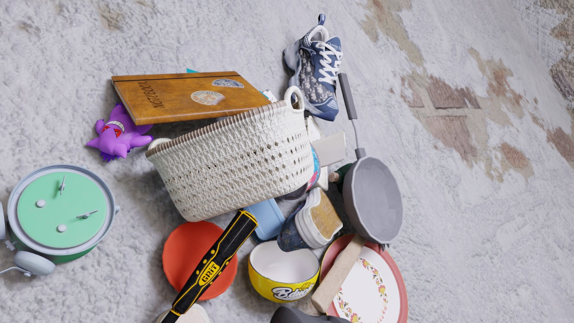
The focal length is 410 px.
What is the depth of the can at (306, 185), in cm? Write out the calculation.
Opposite edges: (312, 146), (276, 198)
Actual size across the view ≈ 11.7 cm
Size in the image = √((312 - 276)² + (198 - 146)²) = 63 px
Distance from the camera = focal length × actual size / size in the image = 410 × 11.7 / 63 = 76.1 cm
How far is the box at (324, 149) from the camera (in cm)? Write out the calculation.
Opposite edges: (303, 96), (306, 191)
Actual size across the view ≈ 18.7 cm
Size in the image = √((306 - 303)² + (191 - 96)²) = 95 px
Distance from the camera = focal length × actual size / size in the image = 410 × 18.7 / 95 = 80.7 cm
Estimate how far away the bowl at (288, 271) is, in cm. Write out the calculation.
Opposite edges: (248, 271), (319, 271)
Actual size across the view ≈ 11.8 cm
Size in the image = 319 - 248 = 71 px
Distance from the camera = focal length × actual size / size in the image = 410 × 11.8 / 71 = 68.1 cm
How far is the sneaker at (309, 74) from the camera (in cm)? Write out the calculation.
Opposite edges: (321, 13), (314, 116)
Actual size across the view ≈ 22.5 cm
Size in the image = √((321 - 314)² + (116 - 13)²) = 103 px
Distance from the camera = focal length × actual size / size in the image = 410 × 22.5 / 103 = 89.6 cm
